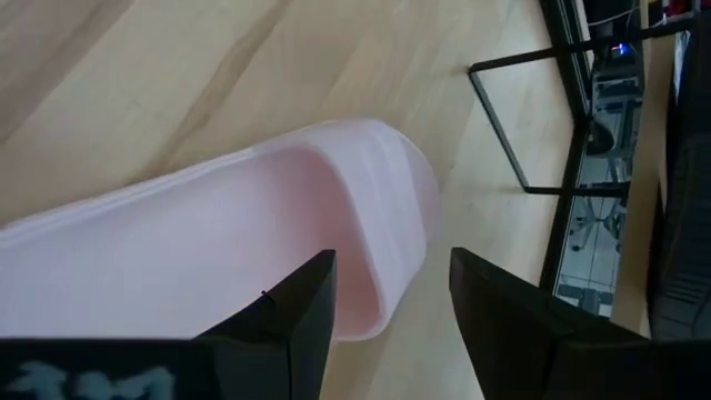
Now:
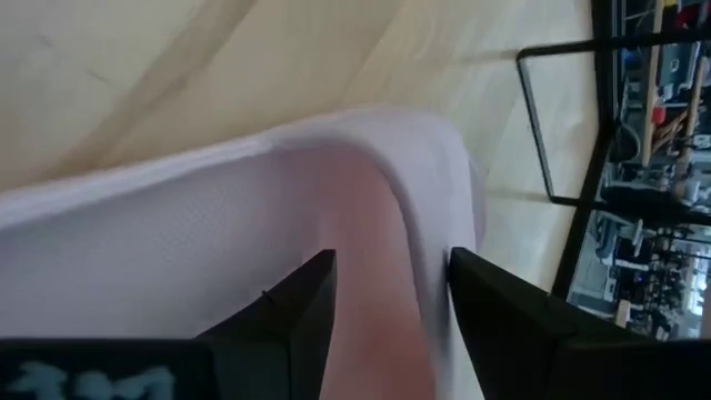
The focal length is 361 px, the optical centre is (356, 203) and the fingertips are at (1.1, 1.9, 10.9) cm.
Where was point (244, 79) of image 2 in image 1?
[248, 109]
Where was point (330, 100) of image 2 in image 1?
[308, 117]
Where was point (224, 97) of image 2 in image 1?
[236, 122]
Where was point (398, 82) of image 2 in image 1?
[361, 100]
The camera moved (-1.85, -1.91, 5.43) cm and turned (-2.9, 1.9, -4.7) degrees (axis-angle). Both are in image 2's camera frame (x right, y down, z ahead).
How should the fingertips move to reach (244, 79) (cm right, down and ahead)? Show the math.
In image 1: (248, 109)
Lens distortion: small
With the camera's turn undone = (248, 109) rotated by (2.9, -1.9, 4.7) degrees = (242, 79)
Shift in x = 242 - 244 = -2 px, too small to triangulate
Estimated depth ≈ 10.8 cm
Right of the camera = (x - centre x) × depth / focal length = (244 - 356) × 10.8 / 361 = -3.4 cm
Down from the camera = (y - centre y) × depth / focal length = (79 - 203) × 10.8 / 361 = -3.7 cm
From the fingertips = (right, down, depth) - fingertips = (-3.4, -3.7, 10.8) - (1.1, 1.9, 10.9) = (-4.5, -5.6, -0.1) cm
Would the fingertips close on that exact spot? no
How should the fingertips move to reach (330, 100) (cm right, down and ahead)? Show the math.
In image 1: (308, 117)
Lens distortion: small
With the camera's turn undone = (308, 117) rotated by (2.9, -1.9, 4.7) degrees = (303, 93)
Shift in x = 303 - 330 = -27 px
Pixels from centre = 303 - 356 = -53 px
Depth = (focal length × move right - pixels from centre × move ahead) / shift = (361 × (-1.85) - (-53) × 5.43) / (-27) = (-667.85 - (-287.79)) / (-27) = -380.06 / (-27) = 14.1 cm
Right of the camera = (x - centre x) × depth / focal length = (330 - 356) × 14.1 / 361 = -1.0 cm
Down from the camera = (y - centre y) × depth / focal length = (100 - 203) × 14.1 / 361 = -4.0 cm
From the fingertips = (right, down, depth) - fingertips = (-1.0, -4.0, 14.1) - (1.1, 1.9, 10.9) = (-2.1, -5.9, 3.2) cm
Would the fingertips close on that exact spot? no
